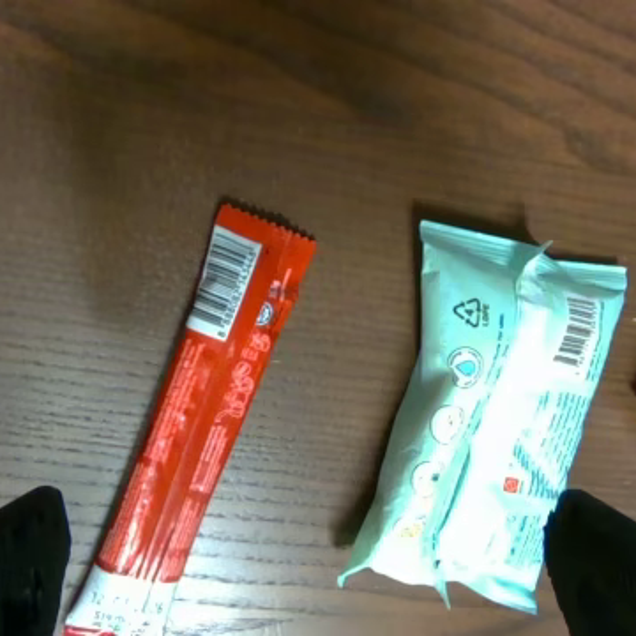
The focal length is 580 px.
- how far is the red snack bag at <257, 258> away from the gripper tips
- about 10.2 cm
